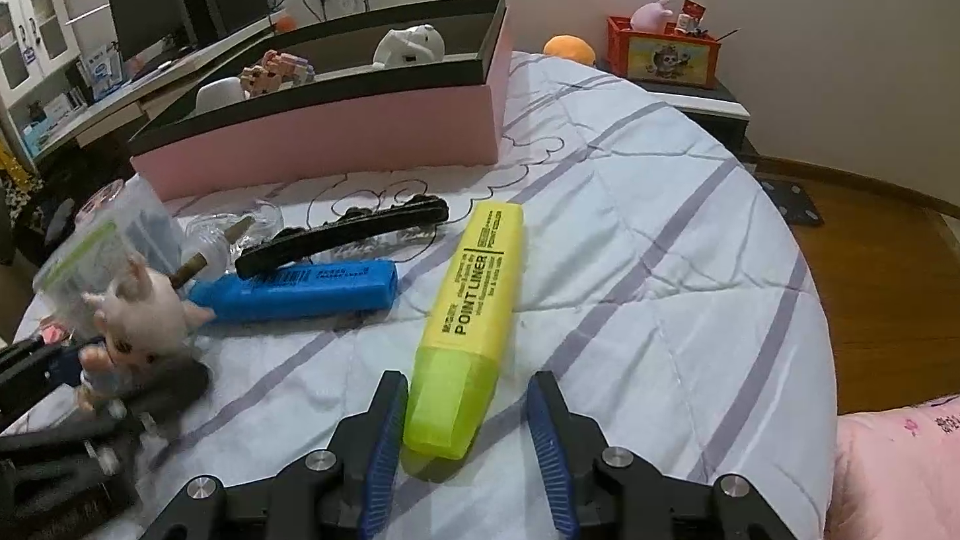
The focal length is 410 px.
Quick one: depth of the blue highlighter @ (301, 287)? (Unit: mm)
Approximately 146 mm.
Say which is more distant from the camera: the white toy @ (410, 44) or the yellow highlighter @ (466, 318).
That would be the white toy.
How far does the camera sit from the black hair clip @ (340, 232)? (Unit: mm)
Looks like 162 mm.
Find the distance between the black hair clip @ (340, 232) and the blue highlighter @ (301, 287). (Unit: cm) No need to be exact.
approx 3 cm
